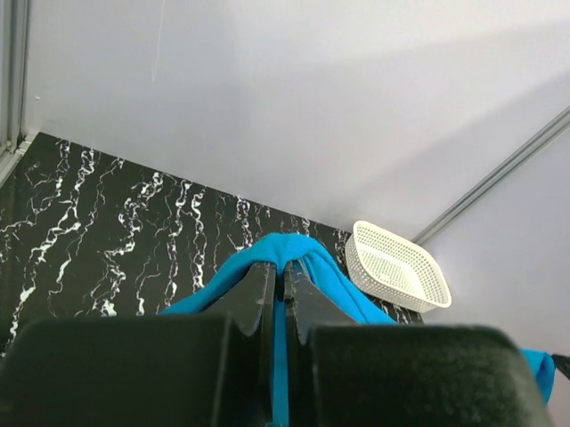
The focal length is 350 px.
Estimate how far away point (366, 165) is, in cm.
96.5
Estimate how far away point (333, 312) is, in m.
0.08
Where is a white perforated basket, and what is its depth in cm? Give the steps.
Location: (390, 269)
Opposite edges: (345, 248), (449, 293)
Size in pixels = √((449 − 345)² + (293 − 248)²) = 113 px
Physical size ≈ 35.9 cm
Depth = focal length × physical size / size in pixels = 350 × 35.9 / 113 = 111.2 cm
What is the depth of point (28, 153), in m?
0.73
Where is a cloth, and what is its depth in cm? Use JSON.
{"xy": [278, 249], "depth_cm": 14.3}
